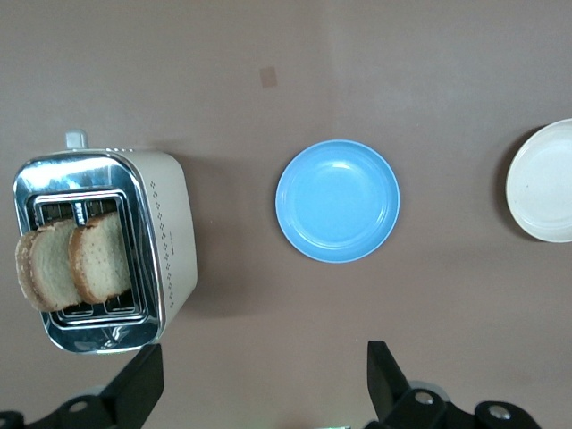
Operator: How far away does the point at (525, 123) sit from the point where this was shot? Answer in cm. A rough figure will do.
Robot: 55 cm
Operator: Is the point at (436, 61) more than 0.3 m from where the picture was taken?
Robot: yes
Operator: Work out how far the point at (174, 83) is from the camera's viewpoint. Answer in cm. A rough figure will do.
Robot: 54 cm
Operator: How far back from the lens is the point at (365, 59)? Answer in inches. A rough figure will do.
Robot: 21 in
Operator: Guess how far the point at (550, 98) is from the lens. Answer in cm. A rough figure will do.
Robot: 55 cm
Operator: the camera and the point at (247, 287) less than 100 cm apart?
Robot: yes
